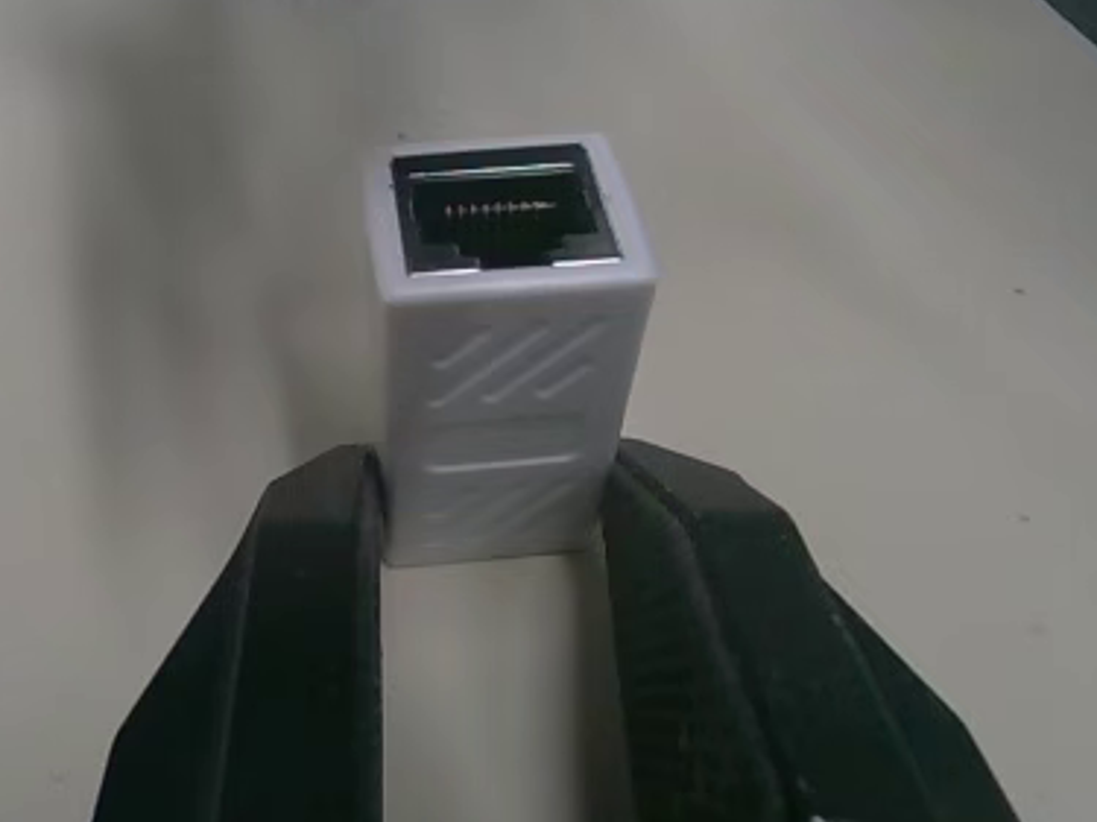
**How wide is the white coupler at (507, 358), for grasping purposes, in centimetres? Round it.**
It's about 2 cm across.

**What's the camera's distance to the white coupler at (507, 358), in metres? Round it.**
The depth is 0.09 m.

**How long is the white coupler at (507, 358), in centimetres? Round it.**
Around 4 cm, longest side.

